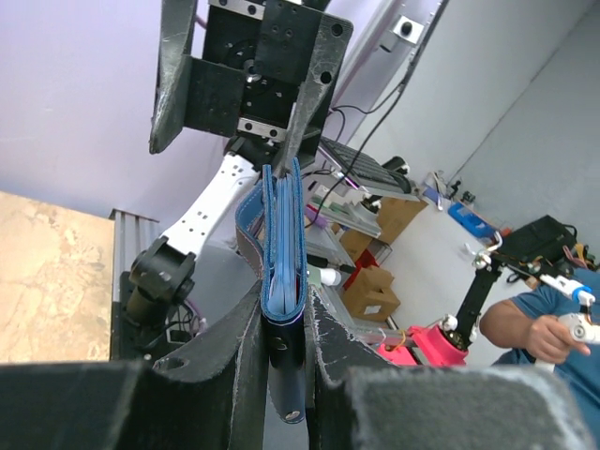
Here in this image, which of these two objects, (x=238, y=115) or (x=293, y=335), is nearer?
(x=293, y=335)

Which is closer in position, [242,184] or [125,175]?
[242,184]

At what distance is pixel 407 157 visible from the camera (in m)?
2.804

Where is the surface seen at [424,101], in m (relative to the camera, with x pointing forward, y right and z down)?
(2.543, 0.826, -0.883)

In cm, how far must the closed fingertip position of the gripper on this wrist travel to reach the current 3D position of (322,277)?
84.2

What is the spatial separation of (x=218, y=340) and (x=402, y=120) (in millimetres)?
2701

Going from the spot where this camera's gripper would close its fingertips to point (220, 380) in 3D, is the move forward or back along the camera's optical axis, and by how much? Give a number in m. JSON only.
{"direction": "back", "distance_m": 0.081}

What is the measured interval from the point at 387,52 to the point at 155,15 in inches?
18.22

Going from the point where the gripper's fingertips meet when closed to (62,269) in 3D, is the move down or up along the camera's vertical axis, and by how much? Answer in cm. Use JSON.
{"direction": "down", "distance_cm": 4.3}

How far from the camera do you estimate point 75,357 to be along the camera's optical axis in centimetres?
48.6

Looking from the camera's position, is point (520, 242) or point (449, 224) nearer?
point (520, 242)

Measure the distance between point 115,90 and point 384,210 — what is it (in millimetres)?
2433

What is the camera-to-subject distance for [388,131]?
2.585m

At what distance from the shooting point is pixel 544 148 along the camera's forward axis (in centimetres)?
260.8

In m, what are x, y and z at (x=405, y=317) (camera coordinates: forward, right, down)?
(2.890, 0.788, 0.707)

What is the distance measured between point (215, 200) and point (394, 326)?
2653mm

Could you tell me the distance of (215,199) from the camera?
1.882 feet

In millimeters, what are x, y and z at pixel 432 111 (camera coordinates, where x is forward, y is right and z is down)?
(2618, 912, -842)

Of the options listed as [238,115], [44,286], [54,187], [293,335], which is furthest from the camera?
[54,187]

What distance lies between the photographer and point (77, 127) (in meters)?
0.658

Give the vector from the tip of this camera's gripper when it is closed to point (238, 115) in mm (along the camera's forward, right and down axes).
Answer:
(125, -42, -109)

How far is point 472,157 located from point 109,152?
293.5 cm

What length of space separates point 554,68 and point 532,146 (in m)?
0.612

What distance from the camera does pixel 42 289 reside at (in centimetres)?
53.9

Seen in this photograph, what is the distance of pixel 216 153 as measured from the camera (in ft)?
2.618

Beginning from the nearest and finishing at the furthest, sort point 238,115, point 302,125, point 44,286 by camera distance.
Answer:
point 302,125 → point 238,115 → point 44,286

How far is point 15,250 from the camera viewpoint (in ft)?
1.860
